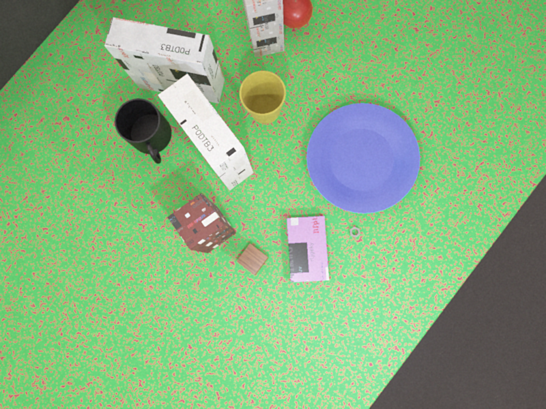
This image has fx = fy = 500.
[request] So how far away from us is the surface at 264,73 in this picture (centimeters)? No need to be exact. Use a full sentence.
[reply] From the look of it, the surface at 264,73 is 96 centimeters from the camera.
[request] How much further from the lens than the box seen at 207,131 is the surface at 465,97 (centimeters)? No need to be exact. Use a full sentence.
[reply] The camera's distance to the surface at 465,97 is greater than its distance to the box seen at 207,131 by 21 centimeters.
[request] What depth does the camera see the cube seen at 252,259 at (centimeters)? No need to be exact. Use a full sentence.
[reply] Seen from the camera, the cube seen at 252,259 lies at a depth of 96 centimeters.
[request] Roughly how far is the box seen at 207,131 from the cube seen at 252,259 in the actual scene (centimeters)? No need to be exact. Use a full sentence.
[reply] Measured point to point, the box seen at 207,131 and the cube seen at 252,259 are 28 centimeters apart.
